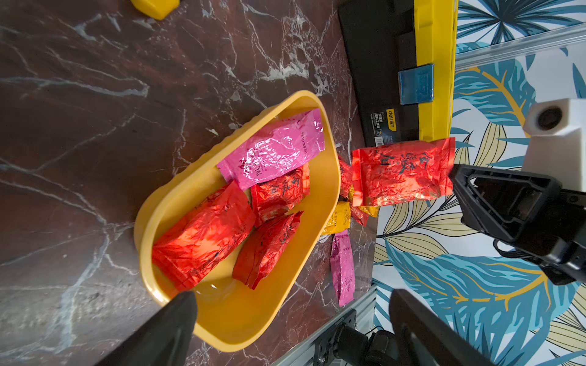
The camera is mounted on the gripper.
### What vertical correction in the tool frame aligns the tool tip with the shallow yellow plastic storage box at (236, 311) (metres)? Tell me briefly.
0.121 meters down in the tool frame.

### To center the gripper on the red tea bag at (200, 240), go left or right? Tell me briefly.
Left.

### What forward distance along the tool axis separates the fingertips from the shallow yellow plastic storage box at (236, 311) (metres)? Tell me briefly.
Roughly 0.071 meters ahead of the tips.

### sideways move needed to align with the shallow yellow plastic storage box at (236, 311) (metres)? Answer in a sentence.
It's 0.058 meters to the left.

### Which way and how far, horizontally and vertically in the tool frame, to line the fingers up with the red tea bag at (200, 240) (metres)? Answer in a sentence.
Move 0.083 meters to the left and 0.039 meters down.

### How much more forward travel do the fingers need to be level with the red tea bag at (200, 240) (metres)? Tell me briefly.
Close to 0.081 meters.

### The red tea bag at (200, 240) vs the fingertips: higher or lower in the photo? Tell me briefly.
The red tea bag at (200, 240) is higher in the photo.

